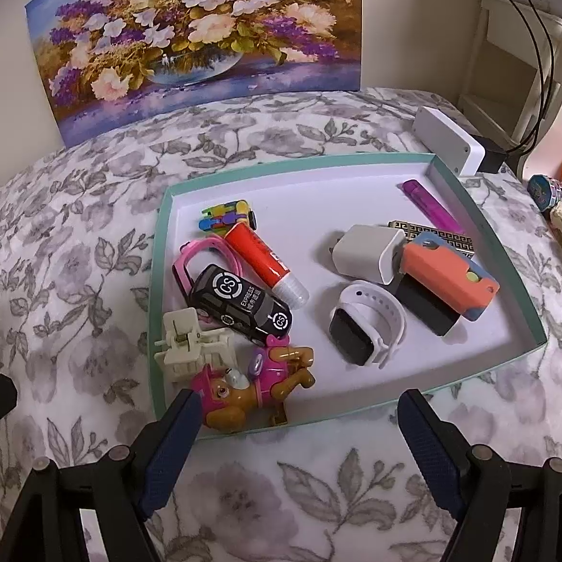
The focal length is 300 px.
> Rejecting the object shown lower in the frame, which of the purple lighter or the black toy car would be chosen?
the purple lighter
> After rotating the picture a whole turn, is the white charger on the right or left of the cream hair clip?
right
> If the white charger were pulled directly toward the black toy car, would it move to the right or left in the image?
left
> If the cream hair clip were pushed directly away from the centre of the photo, which way would it move in the image, left or right?
left
> If the photo were rotated 90 degrees clockwise, which would be further right: the pink toy dog or the white charger?
the white charger
